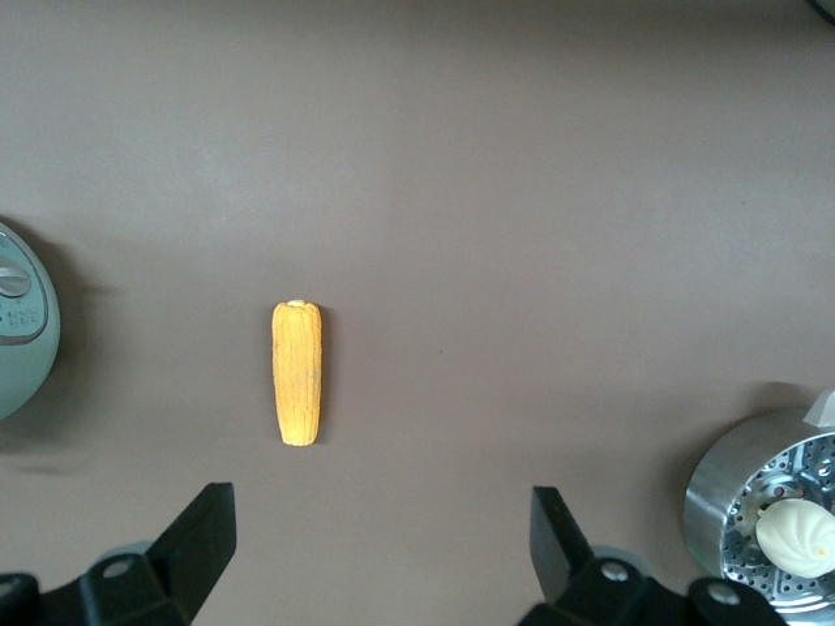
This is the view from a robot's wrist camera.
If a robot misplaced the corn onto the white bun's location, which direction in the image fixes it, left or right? left
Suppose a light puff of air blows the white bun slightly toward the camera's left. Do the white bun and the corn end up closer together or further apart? closer together
